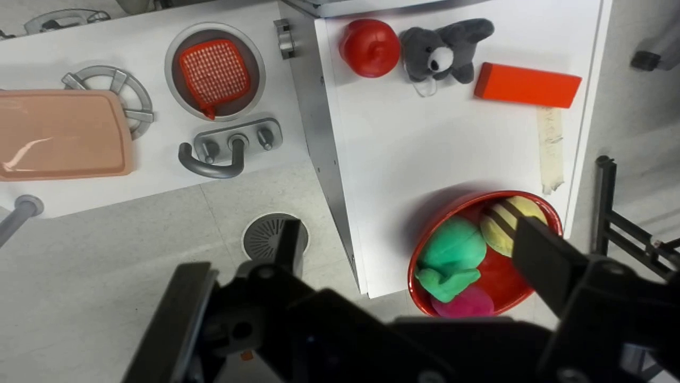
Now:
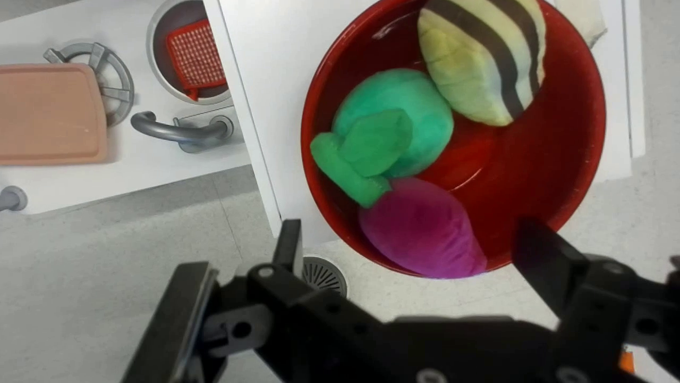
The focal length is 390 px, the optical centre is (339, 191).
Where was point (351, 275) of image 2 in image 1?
[312, 226]
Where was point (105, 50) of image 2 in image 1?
[127, 76]
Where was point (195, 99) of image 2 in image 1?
[212, 117]
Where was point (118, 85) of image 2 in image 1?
[137, 105]
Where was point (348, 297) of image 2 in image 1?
[309, 243]
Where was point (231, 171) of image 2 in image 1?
hidden
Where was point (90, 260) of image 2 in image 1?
[56, 226]
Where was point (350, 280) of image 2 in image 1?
[311, 230]
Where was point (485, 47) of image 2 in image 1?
hidden
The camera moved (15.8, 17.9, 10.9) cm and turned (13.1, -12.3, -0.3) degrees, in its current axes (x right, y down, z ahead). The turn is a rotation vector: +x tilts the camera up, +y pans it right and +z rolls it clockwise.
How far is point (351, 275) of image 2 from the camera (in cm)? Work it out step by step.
Same point in image 1: (312, 226)
Lens distortion: small
With the camera's turn undone = (312, 226) rotated by (-13.1, 12.3, 0.3) degrees = (397, 321)
Shift in x = 397 - 351 = 46 px
Pixels from centre = 397 - 339 = 58 px
Depth = (focal length * move right - pixels from centre * move ahead) / shift = (390 * 15.8 - 58 * 10.9) / 46 = (6162 - 632.2) / 46 = 5529.8 / 46 = 120.2 cm
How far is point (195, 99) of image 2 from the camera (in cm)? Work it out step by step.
Same point in image 1: (212, 117)
Lens distortion: small
With the camera's turn undone = (212, 117) rotated by (-13.1, 12.3, 0.3) degrees = (302, 208)
Shift in y = 208 - 99 = 109 px
Pixels from centre = 208 - 191 = 17 px
Depth = (focal length * move down - pixels from centre * move ahead) / shift = (390 * 17.9 - 17 * 10.9) / 109 = (6981 - 185.3) / 109 = 6795.7 / 109 = 62.3 cm
